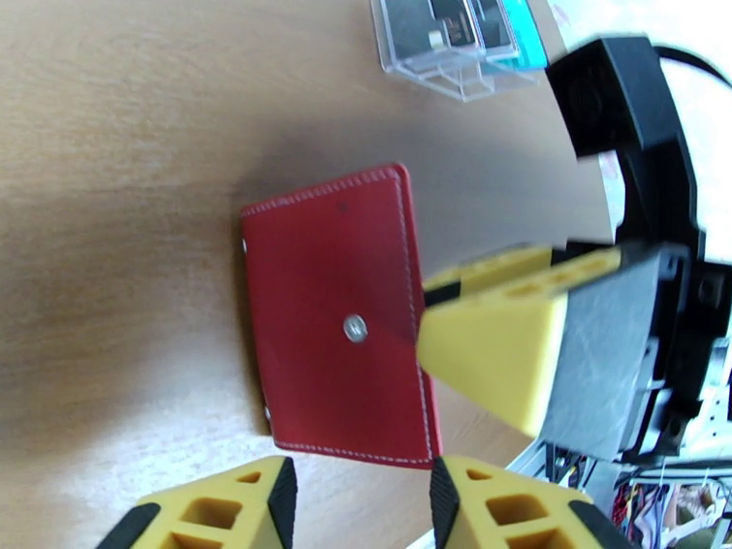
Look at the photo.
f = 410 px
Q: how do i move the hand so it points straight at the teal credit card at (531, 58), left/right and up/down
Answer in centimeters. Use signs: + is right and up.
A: [12, 10]
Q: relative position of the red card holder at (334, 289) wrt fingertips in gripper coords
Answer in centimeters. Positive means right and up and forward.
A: [-1, 1, 6]
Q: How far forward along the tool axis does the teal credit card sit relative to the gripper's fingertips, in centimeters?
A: 24
